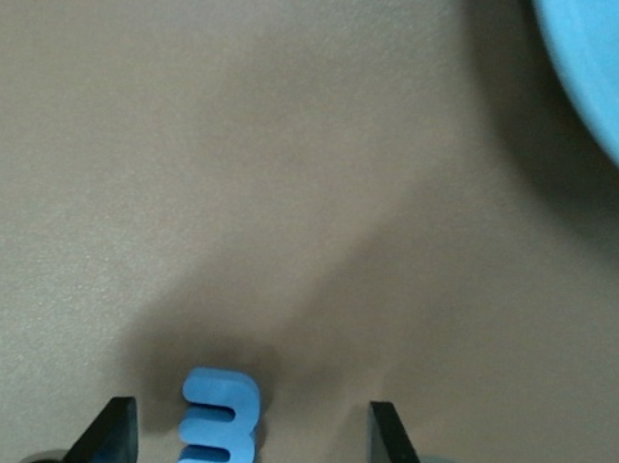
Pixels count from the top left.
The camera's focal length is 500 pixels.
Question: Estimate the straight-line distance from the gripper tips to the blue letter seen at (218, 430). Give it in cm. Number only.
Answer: 1.6

